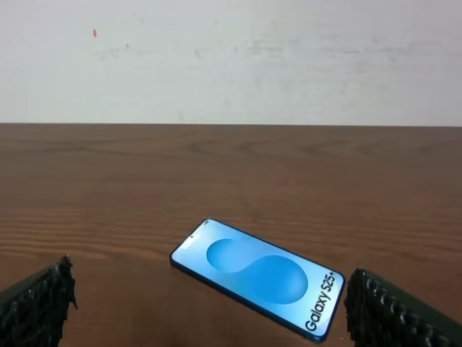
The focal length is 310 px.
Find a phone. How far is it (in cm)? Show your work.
Location: (284, 285)
Opposite edges: (188, 237), (334, 311)
Size in pixels = √((334 − 188)² + (311 − 237)²) = 164 px
Actual size ≈ 15.4 cm
Depth = focal length × actual size ÷ size in pixels = 310 × 15.4 ÷ 164 = 29.1 cm
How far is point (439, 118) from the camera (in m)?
0.610
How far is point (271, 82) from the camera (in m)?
0.574
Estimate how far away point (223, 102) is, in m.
0.593
